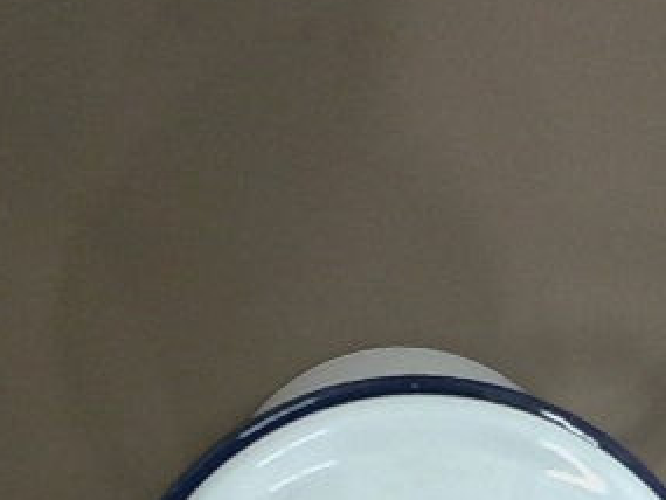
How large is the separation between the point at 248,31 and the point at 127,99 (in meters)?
0.036

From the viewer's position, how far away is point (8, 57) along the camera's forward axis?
0.283m

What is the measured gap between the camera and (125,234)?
0.928 ft

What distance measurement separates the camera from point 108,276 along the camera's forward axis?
283 millimetres

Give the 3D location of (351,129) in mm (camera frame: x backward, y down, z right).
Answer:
(-280, -31, 5)

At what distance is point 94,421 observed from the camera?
0.933 feet

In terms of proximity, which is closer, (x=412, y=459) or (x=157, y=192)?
(x=412, y=459)

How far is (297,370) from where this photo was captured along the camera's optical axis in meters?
0.282

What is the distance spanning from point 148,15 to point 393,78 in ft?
0.214

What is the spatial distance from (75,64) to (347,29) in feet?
0.231

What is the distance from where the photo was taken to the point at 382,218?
0.280 m

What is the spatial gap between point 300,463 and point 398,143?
4.71 inches

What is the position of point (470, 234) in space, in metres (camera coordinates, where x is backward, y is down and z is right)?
(-0.279, -0.004, 0.036)

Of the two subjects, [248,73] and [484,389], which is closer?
[484,389]

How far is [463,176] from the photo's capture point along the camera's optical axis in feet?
0.916

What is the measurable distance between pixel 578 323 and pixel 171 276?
0.106 metres

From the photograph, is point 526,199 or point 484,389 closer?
point 484,389

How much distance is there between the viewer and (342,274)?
281mm

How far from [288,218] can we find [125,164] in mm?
45

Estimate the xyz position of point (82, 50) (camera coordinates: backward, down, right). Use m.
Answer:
(-0.282, -0.052, -0.064)

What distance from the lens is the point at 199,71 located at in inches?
11.06
